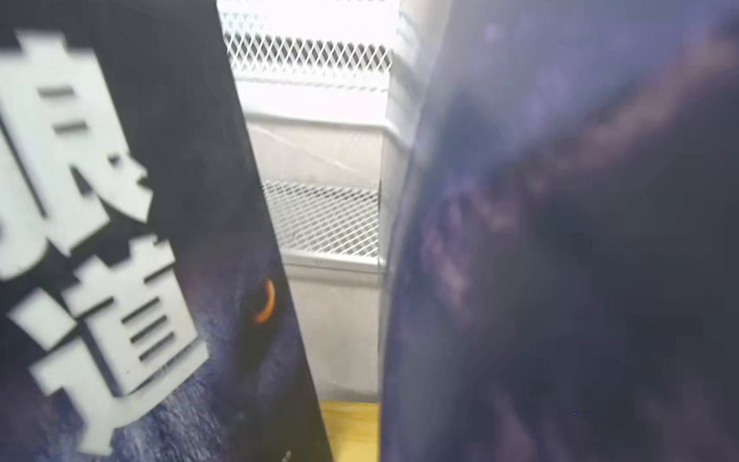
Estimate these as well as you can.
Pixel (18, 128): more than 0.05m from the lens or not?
yes
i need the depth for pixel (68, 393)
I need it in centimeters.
11.7cm
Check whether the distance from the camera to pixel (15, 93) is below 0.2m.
yes
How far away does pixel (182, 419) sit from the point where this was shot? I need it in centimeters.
14.6cm
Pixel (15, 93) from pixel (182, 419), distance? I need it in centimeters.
9.3cm
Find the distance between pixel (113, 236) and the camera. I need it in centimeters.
13.4cm
